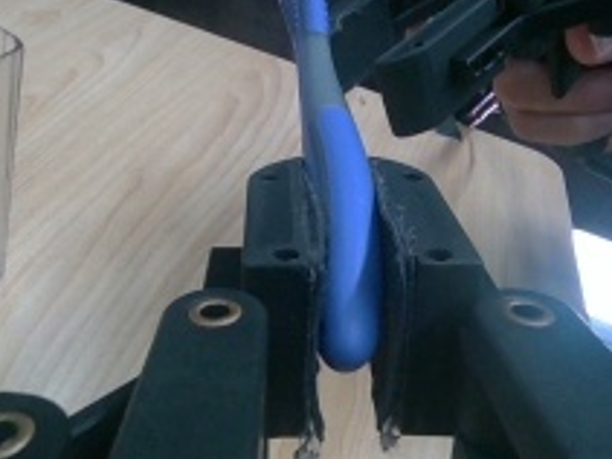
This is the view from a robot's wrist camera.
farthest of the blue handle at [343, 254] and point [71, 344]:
point [71, 344]
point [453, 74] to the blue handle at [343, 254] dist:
10.5 cm
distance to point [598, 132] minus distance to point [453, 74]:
7.5 cm
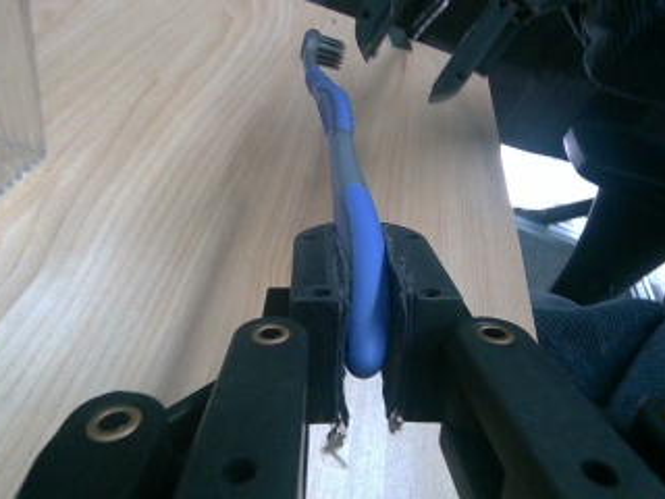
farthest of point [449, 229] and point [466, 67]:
point [449, 229]
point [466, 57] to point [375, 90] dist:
21.8 cm
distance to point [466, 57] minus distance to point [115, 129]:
-8.6 cm
